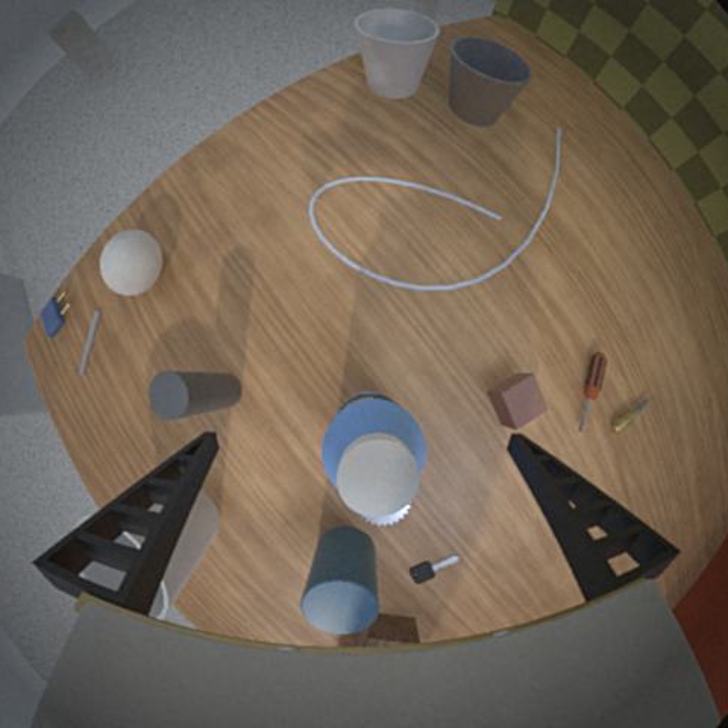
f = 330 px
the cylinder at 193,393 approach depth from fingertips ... 61 millimetres.
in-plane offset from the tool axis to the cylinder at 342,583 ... Left: 8 millimetres and down: 116 millimetres.
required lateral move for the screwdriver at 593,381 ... Right.
